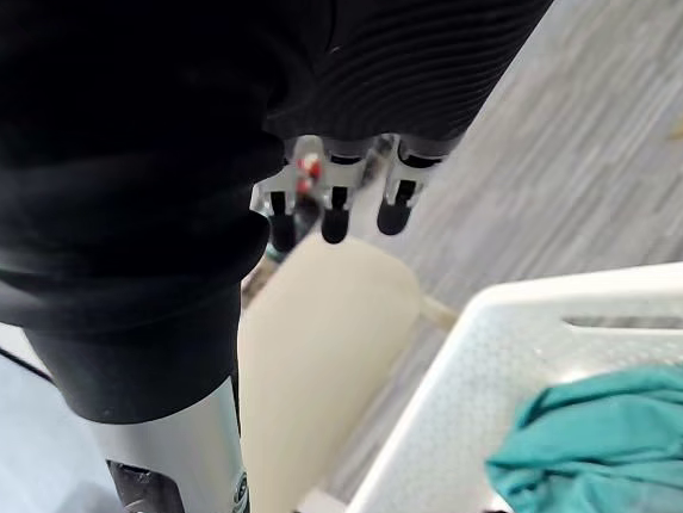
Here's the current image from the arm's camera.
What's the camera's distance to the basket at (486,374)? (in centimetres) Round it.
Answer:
Roughly 37 cm from the viewpoint.
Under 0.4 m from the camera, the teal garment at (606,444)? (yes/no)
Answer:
yes
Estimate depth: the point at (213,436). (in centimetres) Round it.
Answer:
Close to 8 cm.
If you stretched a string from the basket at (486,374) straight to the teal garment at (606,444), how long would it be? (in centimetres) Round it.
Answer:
Roughly 11 cm in a straight line.
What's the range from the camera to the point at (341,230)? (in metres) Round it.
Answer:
I'd say 0.17 m.
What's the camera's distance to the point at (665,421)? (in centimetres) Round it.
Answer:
26 cm or so.
